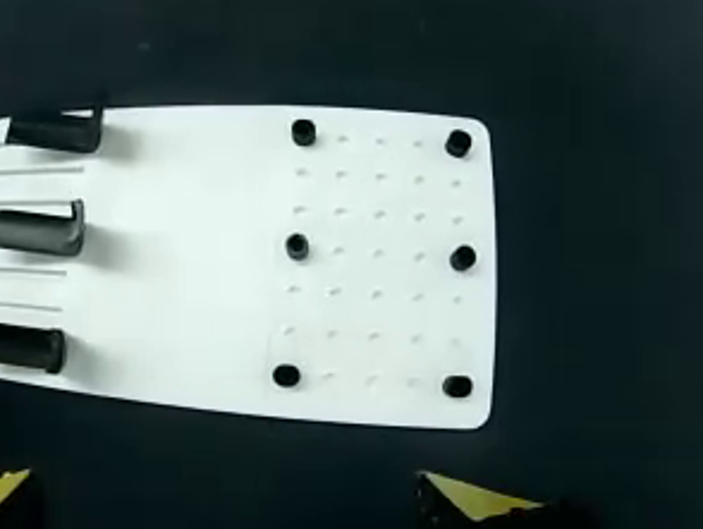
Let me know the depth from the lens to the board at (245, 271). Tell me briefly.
Looks like 9.4 inches.
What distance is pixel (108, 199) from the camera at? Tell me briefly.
Roughly 9.6 inches from the viewpoint.
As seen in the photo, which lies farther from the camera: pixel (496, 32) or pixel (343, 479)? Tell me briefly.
Looks like pixel (496, 32).
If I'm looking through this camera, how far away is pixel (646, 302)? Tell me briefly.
Its depth is about 10.2 inches.
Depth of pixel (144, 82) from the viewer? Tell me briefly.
Pixel (144, 82) sits about 10.6 inches away.
